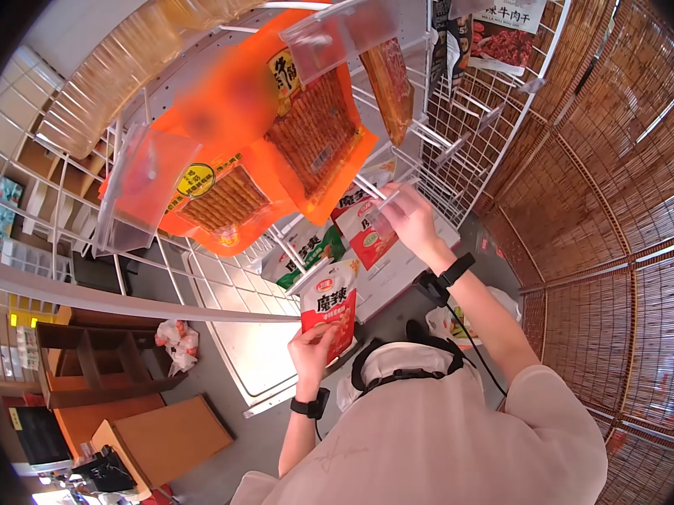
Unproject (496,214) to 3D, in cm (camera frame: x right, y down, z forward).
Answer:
(85.6, -21.1, 119.2)

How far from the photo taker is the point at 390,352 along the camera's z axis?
52.9 cm

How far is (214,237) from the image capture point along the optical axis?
0.30 meters

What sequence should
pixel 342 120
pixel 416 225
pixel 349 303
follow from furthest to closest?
pixel 349 303
pixel 416 225
pixel 342 120

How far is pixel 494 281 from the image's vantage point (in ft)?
4.42

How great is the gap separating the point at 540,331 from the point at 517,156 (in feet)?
2.80

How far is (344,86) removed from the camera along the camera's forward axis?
0.29m

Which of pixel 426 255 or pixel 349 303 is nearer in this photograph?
pixel 426 255

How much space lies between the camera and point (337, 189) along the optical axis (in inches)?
14.65

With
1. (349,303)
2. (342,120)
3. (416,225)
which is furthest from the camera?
(349,303)

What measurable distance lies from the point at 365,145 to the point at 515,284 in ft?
4.54

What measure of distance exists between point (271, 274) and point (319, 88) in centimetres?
30.6

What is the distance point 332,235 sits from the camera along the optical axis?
0.52 m

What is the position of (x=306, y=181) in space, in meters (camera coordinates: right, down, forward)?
(-0.039, -0.090, 0.322)

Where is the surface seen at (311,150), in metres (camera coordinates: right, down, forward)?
(-0.032, -0.123, 0.296)

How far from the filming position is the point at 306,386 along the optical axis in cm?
43.9

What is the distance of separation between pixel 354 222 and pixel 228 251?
0.21 metres

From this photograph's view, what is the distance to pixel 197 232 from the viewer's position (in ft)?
0.91

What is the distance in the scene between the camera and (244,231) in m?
0.32

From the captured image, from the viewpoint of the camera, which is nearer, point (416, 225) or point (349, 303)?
point (416, 225)

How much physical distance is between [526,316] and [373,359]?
3.798 feet

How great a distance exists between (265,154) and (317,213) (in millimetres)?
144
